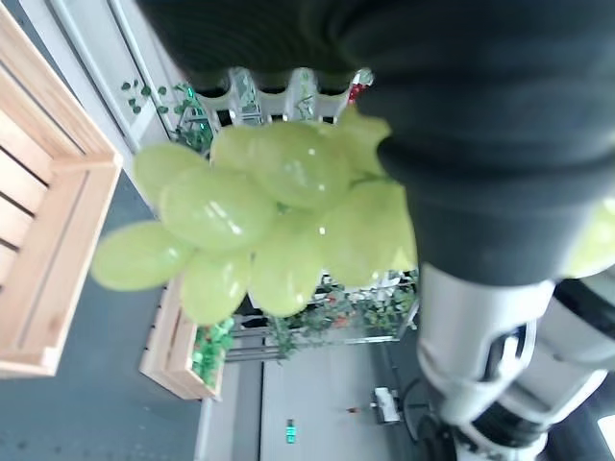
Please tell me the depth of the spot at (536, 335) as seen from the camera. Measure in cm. 24.3 cm
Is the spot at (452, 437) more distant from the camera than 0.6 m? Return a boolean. False
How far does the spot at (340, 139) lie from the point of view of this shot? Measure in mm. 118 mm
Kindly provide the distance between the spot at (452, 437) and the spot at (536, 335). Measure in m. 0.134 m
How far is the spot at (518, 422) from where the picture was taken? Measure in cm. 25.8 cm
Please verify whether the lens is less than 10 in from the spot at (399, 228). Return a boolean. True
